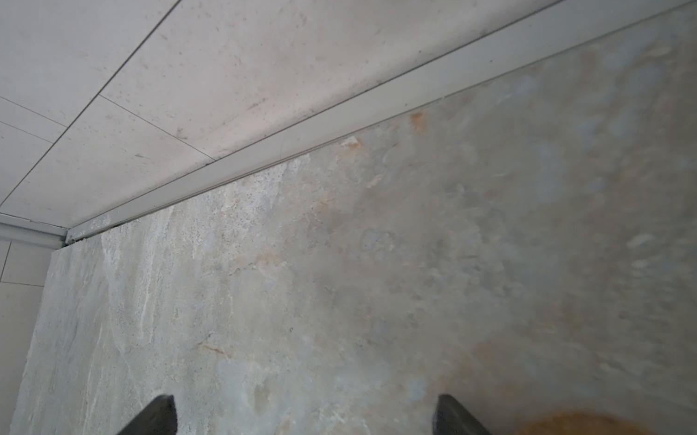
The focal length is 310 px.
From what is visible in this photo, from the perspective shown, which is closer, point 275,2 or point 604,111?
point 604,111

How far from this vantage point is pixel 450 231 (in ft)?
0.388

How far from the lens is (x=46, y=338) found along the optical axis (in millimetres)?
333

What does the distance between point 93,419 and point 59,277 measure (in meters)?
0.241

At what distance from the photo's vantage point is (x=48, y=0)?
124 mm

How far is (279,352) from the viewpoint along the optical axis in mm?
142

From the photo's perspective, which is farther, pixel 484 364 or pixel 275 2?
pixel 275 2

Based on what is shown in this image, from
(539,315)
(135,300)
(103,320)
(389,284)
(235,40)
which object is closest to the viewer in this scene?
(539,315)

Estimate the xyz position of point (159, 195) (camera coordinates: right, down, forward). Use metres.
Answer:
(-0.179, -0.019, 0.272)

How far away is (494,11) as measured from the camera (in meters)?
0.139

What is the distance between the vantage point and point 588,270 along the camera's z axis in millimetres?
97

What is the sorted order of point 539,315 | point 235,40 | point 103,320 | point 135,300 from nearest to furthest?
point 539,315, point 235,40, point 135,300, point 103,320

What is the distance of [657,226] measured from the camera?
0.308 ft

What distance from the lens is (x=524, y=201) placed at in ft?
0.361

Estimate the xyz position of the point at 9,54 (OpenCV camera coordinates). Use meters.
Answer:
(-0.184, -0.084, 0.147)

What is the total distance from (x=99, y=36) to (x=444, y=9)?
0.160 meters

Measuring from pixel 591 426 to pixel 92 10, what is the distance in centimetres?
22.7

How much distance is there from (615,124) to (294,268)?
0.398ft

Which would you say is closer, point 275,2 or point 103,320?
point 275,2

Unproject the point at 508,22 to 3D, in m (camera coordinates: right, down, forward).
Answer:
(0.063, -0.073, 0.144)

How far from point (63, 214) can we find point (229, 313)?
406mm

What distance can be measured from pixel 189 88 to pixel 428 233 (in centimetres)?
15.4

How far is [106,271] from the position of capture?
0.271 meters
